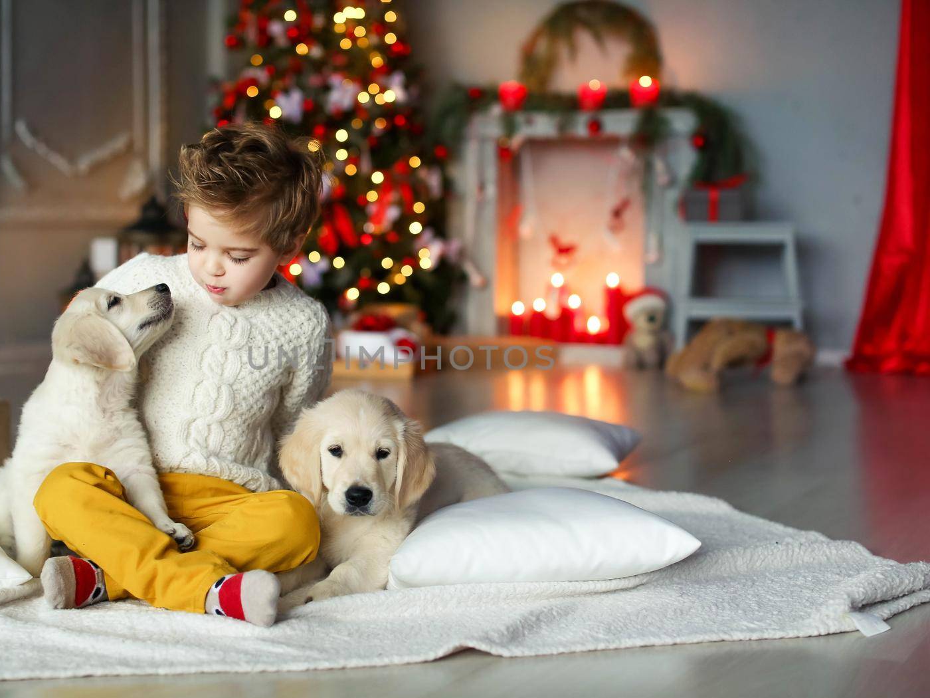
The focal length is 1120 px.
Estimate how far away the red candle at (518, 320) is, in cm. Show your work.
Edges: (517, 300), (517, 336)
Physical span ≈ 20.7 cm
Span in the image = 336 − 300 = 36 px
Depth = focal length × physical span / span in the image = 1120 × 20.7 / 36 = 644.0 cm
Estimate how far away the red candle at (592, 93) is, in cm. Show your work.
Edges: (592, 79), (592, 111)
Physical span ≈ 17.1 cm
Span in the image = 111 − 79 = 32 px
Depth = focal length × physical span / span in the image = 1120 × 17.1 / 32 = 598.5 cm
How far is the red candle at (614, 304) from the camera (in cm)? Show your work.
Edges: (615, 273), (617, 344)
Physical span ≈ 39.6 cm
Span in the image = √((617 − 615)² + (344 − 273)²) = 71 px
Depth = focal length × physical span / span in the image = 1120 × 39.6 / 71 = 624.7 cm
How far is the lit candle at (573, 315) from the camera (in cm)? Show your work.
Edges: (574, 294), (568, 342)
Physical span ≈ 27.5 cm
Span in the image = √((574 − 568)² + (342 − 294)²) = 48 px
Depth = focal length × physical span / span in the image = 1120 × 27.5 / 48 = 641.7 cm
